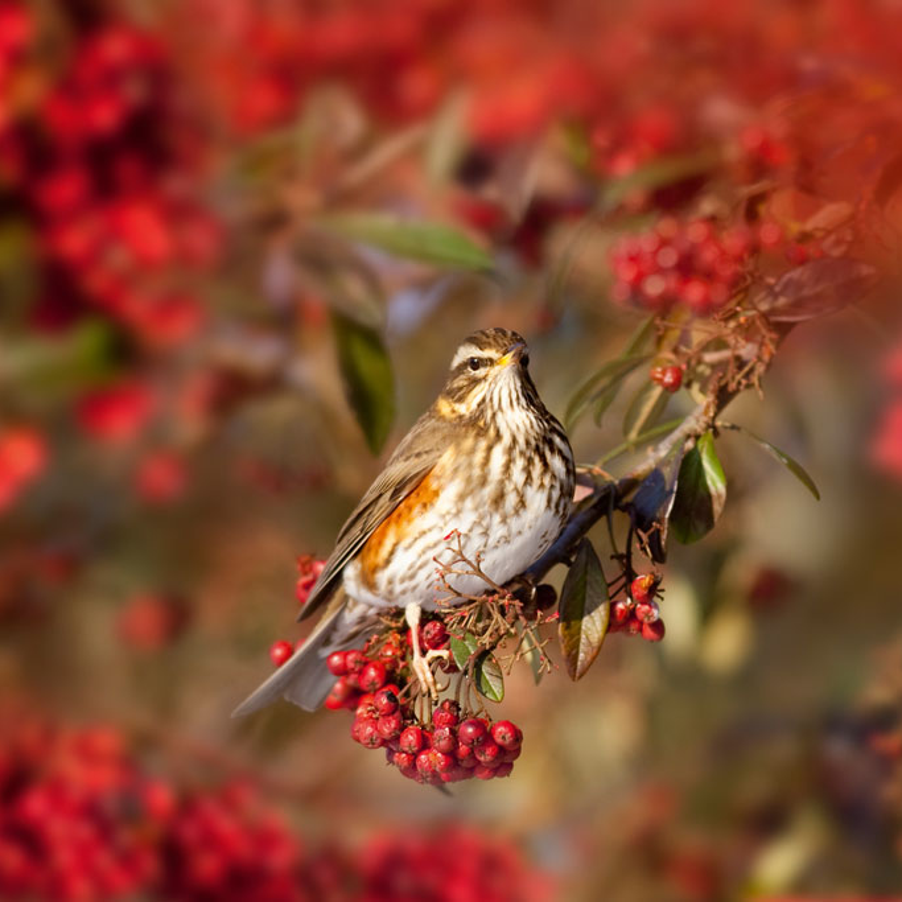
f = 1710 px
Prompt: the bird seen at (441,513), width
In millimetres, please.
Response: 66mm

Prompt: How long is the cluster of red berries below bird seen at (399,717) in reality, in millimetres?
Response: 88mm

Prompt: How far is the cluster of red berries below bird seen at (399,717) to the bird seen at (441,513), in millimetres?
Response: 107mm

